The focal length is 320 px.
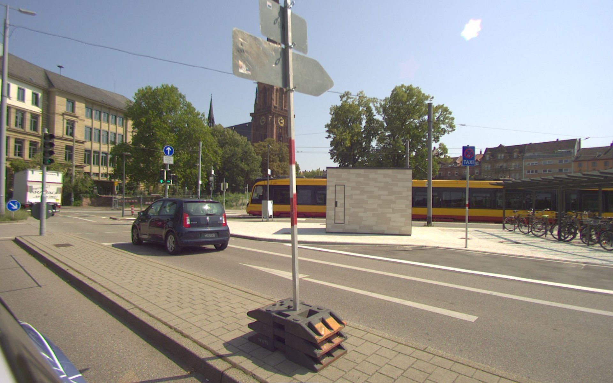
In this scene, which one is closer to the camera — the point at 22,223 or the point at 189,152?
the point at 22,223

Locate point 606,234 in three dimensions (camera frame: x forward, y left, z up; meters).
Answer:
(10.40, -9.95, -1.40)

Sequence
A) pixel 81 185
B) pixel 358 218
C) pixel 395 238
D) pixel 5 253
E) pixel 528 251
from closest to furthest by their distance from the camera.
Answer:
pixel 5 253, pixel 528 251, pixel 395 238, pixel 358 218, pixel 81 185

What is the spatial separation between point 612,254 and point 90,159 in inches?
2869

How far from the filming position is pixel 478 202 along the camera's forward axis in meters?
26.5

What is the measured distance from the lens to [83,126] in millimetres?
59778

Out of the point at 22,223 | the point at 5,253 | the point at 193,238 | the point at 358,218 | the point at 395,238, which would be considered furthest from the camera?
the point at 22,223

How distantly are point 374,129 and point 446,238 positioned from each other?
46.6 metres

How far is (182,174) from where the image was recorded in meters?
54.1

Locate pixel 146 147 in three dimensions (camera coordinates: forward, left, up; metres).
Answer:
(54.06, 26.37, 6.99)

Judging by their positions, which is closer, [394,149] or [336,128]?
[394,149]

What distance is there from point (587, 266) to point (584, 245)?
5.54 metres

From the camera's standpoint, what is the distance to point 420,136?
49926 mm

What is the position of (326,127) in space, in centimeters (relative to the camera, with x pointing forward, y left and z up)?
(5912, -462, 1133)

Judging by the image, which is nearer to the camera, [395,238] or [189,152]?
[395,238]

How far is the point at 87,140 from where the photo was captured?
61730mm

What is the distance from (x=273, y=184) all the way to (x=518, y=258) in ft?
63.6

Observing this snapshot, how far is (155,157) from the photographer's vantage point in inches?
1974

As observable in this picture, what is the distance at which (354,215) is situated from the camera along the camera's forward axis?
13.9 meters

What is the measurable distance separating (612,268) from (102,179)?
74.4 metres

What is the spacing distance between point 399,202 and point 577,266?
6599 millimetres

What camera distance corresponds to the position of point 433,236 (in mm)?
14672

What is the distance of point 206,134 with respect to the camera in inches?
2233
